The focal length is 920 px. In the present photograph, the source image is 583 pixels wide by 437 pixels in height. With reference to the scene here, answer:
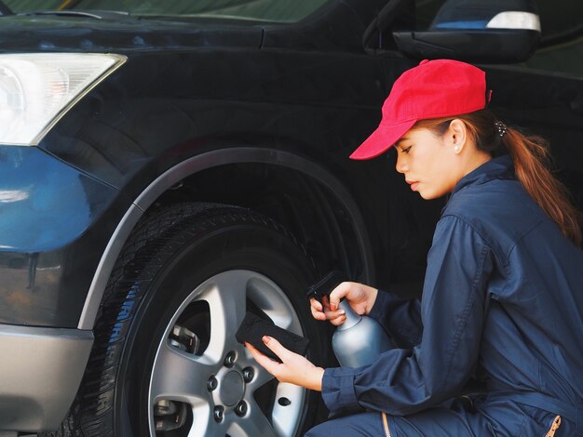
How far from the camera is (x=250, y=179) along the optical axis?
245 cm

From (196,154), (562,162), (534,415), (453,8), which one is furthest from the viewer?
(562,162)

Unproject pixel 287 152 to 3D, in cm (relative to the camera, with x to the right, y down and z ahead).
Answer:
(-1, -17, 236)

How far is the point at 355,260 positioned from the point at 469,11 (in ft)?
2.56

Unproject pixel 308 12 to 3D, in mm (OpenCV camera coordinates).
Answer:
(50, -597, 2648)

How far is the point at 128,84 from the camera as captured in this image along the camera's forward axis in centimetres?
203

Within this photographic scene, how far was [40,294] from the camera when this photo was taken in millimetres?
1860

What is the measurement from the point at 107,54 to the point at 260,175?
1.83ft

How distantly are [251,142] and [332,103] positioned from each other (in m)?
0.34

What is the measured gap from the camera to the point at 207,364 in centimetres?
216

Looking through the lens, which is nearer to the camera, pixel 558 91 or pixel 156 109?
pixel 156 109

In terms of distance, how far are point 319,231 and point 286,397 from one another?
48cm

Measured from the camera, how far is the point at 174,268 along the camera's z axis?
207 centimetres

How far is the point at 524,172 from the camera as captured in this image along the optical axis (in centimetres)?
197

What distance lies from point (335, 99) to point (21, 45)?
2.82 feet

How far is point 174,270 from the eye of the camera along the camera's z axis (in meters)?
2.07

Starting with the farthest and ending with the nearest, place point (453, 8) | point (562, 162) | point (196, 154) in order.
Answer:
1. point (562, 162)
2. point (453, 8)
3. point (196, 154)

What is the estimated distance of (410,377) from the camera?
183cm

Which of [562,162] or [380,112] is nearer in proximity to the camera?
[380,112]

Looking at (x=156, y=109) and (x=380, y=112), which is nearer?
(x=156, y=109)

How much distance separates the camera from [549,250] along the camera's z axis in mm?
1849

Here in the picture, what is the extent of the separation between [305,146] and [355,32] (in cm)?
45

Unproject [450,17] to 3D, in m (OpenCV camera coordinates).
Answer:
(0.45, -0.57, 2.61)
